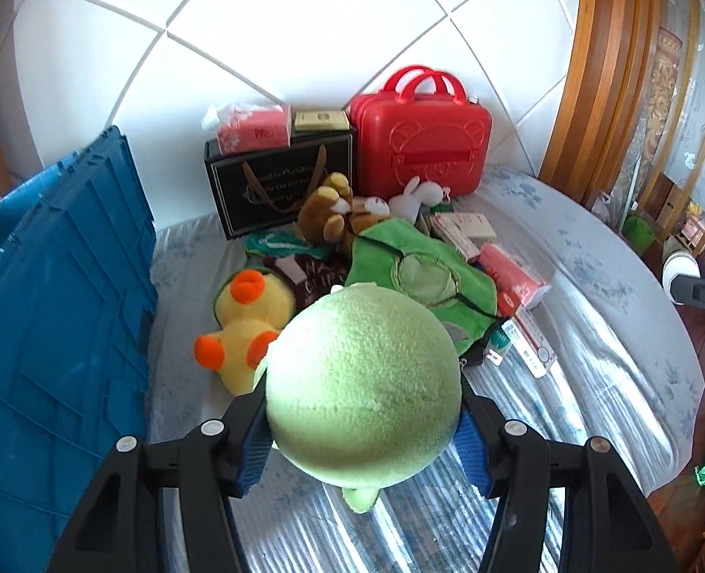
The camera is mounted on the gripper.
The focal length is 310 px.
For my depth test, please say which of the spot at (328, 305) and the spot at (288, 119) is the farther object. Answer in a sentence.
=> Of the spot at (328, 305) and the spot at (288, 119), the more distant from the viewpoint is the spot at (288, 119).
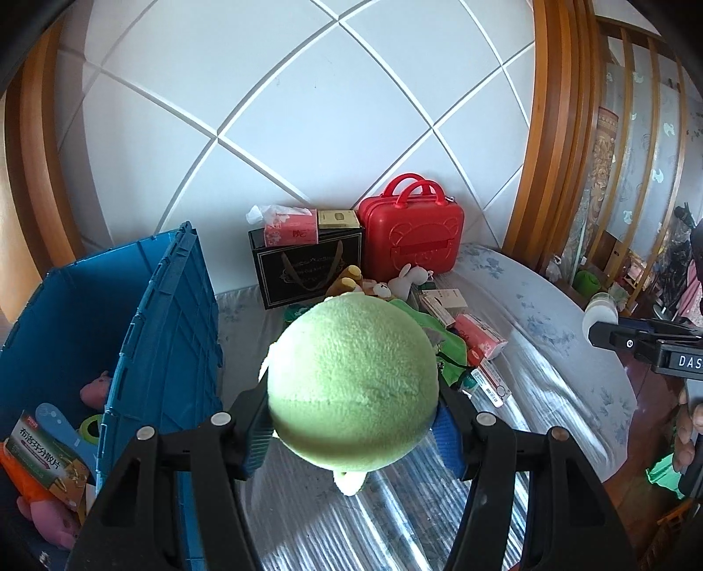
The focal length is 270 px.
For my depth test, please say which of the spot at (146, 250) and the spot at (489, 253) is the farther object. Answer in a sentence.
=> Of the spot at (146, 250) and the spot at (489, 253), the more distant from the viewpoint is the spot at (489, 253).
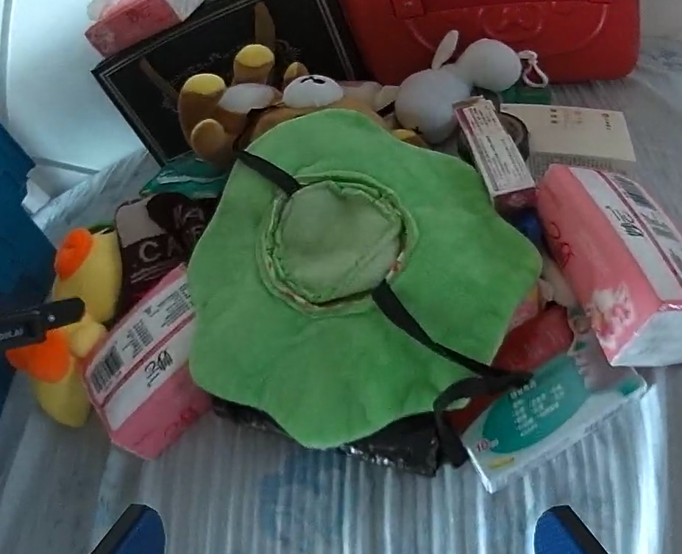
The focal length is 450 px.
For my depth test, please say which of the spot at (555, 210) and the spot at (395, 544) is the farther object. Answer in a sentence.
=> Of the spot at (555, 210) and the spot at (395, 544), the more distant from the viewpoint is the spot at (555, 210).
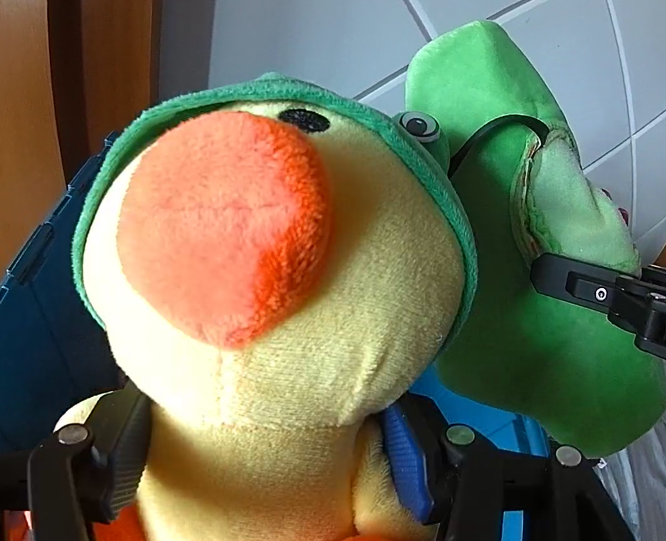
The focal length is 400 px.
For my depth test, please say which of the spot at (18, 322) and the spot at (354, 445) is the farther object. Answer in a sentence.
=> Of the spot at (18, 322) and the spot at (354, 445), the more distant from the viewpoint is the spot at (18, 322).
